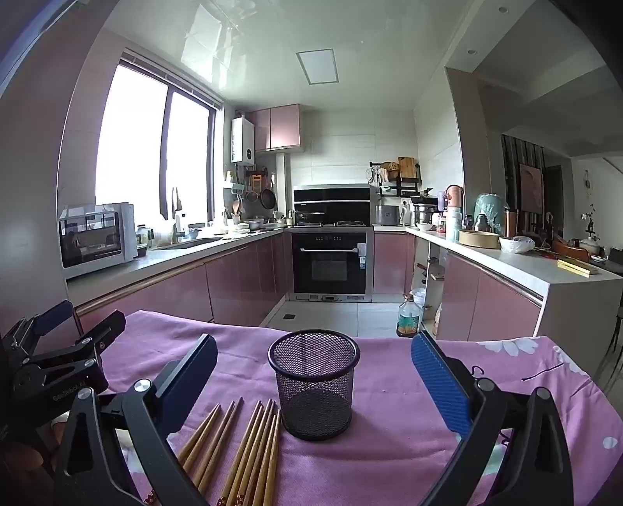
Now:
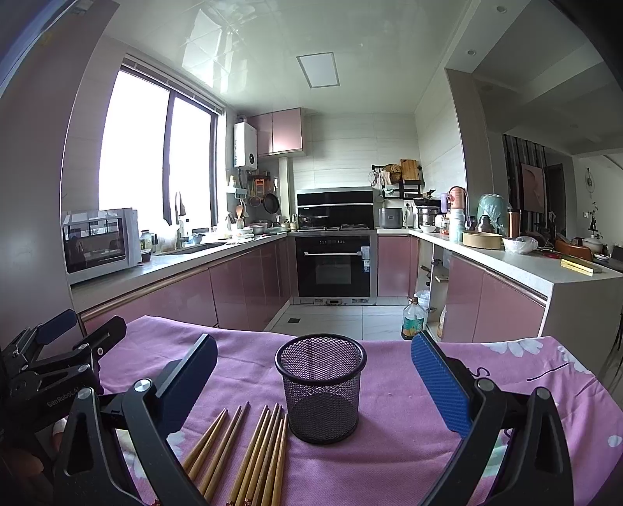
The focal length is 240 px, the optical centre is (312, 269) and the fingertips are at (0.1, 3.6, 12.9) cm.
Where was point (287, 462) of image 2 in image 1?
[279, 458]
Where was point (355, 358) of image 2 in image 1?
[348, 354]
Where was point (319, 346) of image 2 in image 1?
[313, 342]
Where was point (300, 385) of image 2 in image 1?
[293, 380]
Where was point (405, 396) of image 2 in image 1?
[400, 393]
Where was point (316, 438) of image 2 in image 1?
[309, 434]
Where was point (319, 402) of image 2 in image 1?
[313, 398]
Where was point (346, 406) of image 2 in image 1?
[339, 402]
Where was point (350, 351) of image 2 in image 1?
[343, 347]
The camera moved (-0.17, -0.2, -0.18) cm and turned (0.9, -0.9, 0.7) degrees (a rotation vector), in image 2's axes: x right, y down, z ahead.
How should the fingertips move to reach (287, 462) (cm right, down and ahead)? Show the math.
In image 1: (279, 458)
Lens distortion: too large to triangulate
Depth ≈ 17.8 cm
Right of the camera ≈ -2.5 cm
Down from the camera ≈ 19.0 cm
Offset = (right, down, depth) - fingertips = (-2.5, 19.0, 17.8) - (0.1, 3.6, 12.9) = (-2.6, 15.4, 4.9) cm
Would the fingertips close on that exact spot? no
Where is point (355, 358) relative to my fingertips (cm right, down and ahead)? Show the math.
In image 1: (348, 354)
Lens distortion: small
With the camera's turn undone = (348, 354) rotated by (-0.9, 0.9, -0.7) degrees = (353, 358)
Shift in x = 353 - 355 = -2 px, too small to triangulate
Depth ≈ 23.1 cm
Right of the camera ≈ 4.4 cm
Down from the camera ≈ 9.2 cm
Offset = (right, down, depth) - fingertips = (4.4, 9.2, 23.1) - (0.1, 3.6, 12.9) = (4.3, 5.6, 10.2) cm
Would the fingertips close on that exact spot? no
